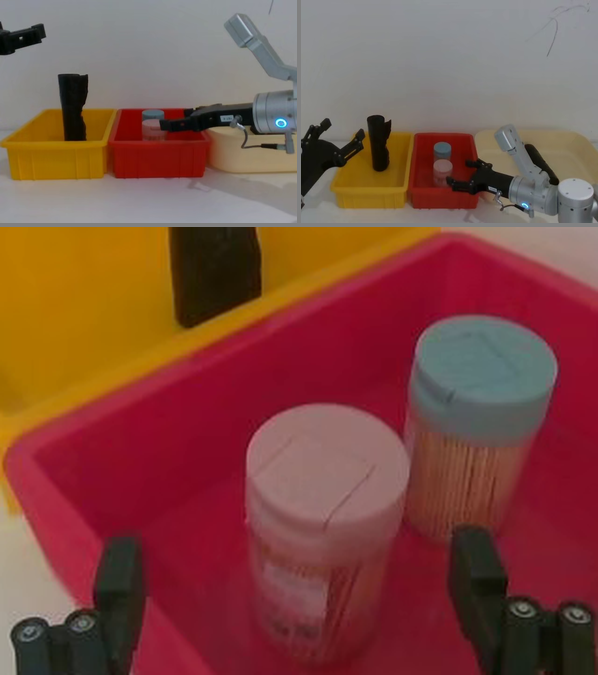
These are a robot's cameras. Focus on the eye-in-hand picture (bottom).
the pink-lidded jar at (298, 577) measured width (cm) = 4.5
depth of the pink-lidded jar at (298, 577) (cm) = 22.7
